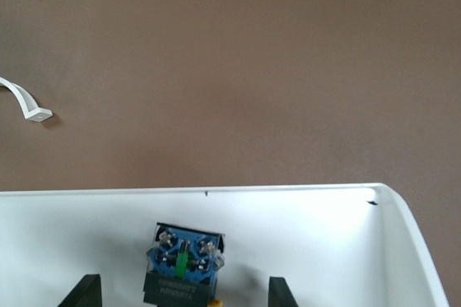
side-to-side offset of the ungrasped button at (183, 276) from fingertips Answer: The left-right offset of the ungrasped button at (183, 276) with respect to the end effector is 0.2 cm to the left.
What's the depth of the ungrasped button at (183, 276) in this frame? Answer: The ungrasped button at (183, 276) is at a depth of 15.8 cm.
